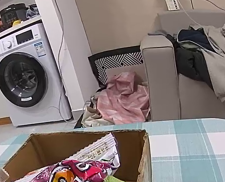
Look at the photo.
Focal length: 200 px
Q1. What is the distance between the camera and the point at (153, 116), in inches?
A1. 51.8 inches.

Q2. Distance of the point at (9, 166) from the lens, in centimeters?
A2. 24.6 centimeters.

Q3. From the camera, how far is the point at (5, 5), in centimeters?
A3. 196.2 centimeters.

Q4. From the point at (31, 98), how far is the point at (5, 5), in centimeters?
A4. 126.8 centimeters.

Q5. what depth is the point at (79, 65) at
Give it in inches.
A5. 65.0 inches.

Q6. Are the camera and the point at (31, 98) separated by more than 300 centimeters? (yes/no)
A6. No.

